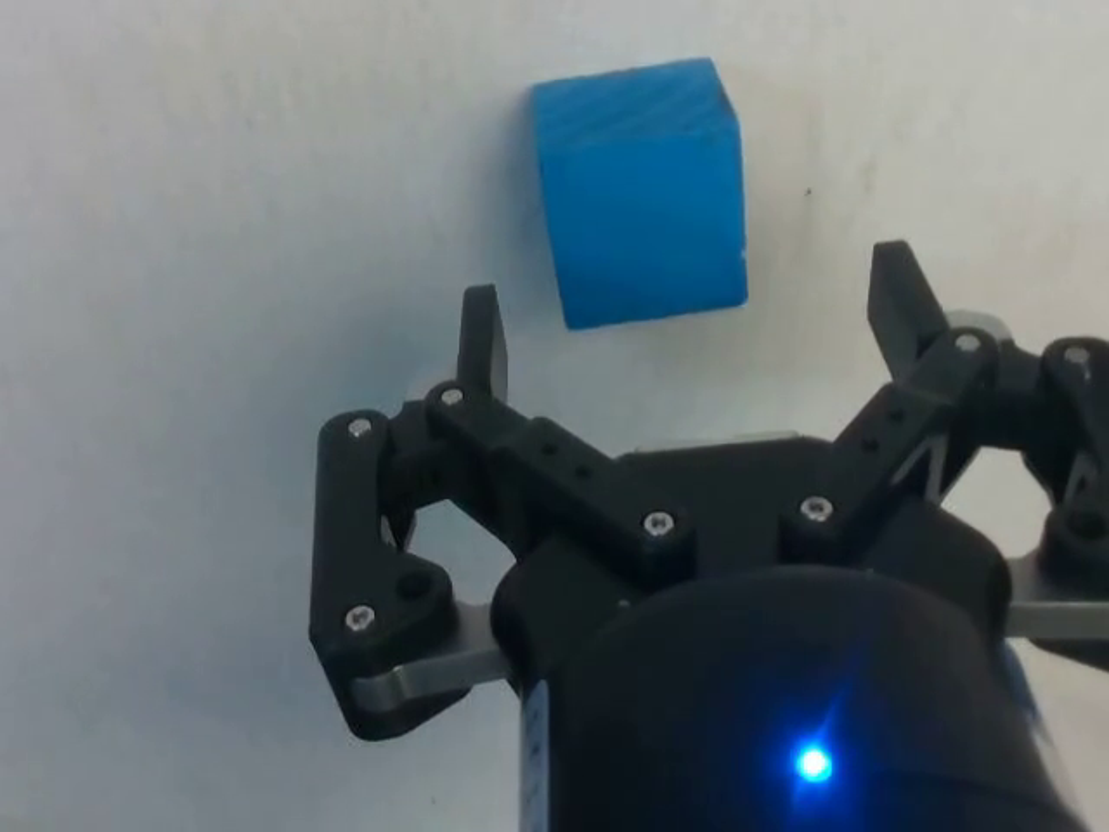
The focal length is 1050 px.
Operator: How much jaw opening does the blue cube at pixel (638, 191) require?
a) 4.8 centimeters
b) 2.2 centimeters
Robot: a
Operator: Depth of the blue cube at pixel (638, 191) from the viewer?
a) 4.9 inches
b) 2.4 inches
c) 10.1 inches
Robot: c
